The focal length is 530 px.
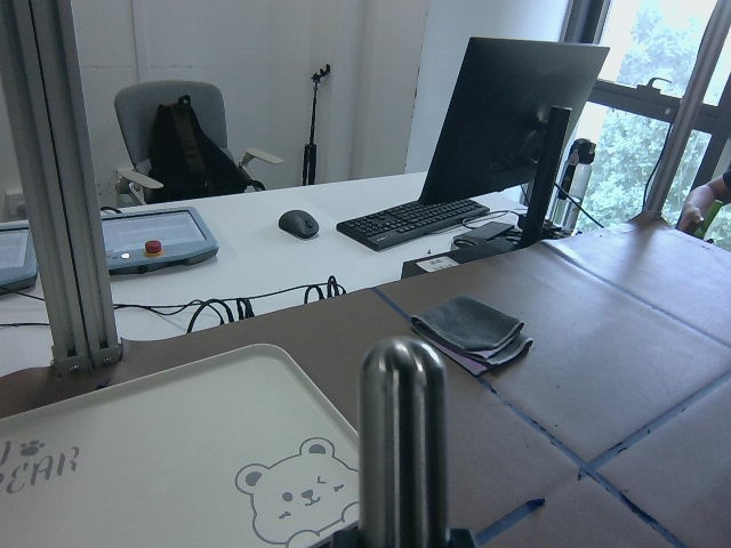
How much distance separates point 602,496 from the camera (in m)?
0.516

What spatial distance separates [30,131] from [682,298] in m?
0.965

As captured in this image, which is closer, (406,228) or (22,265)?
(22,265)

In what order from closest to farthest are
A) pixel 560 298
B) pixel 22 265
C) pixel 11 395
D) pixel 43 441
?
pixel 43 441, pixel 11 395, pixel 560 298, pixel 22 265

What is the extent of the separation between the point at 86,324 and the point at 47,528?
21.3 centimetres

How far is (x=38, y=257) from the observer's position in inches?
20.34

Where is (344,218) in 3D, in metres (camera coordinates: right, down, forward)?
(-0.055, -0.148, 1.340)

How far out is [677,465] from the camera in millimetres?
562

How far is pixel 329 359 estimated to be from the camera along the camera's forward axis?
2.165ft

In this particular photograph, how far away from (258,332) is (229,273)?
373 mm

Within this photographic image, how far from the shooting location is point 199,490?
1.543 feet

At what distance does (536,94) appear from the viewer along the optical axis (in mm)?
1104

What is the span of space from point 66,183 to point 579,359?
2.110ft

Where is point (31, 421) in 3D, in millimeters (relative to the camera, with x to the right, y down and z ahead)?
(-327, 141, 517)

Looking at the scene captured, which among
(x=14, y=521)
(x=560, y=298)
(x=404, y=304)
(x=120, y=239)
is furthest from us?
(x=120, y=239)

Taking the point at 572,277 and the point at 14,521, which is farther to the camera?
the point at 572,277

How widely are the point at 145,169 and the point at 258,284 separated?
46.41 inches

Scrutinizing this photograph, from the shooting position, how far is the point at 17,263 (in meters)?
0.930

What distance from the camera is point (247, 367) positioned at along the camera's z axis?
0.626 meters

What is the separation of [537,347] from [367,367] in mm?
655

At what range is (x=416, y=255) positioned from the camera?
1194mm

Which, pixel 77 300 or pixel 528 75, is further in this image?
pixel 528 75

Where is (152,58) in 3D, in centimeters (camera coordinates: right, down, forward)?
(-93.5, -95.7, 232.4)
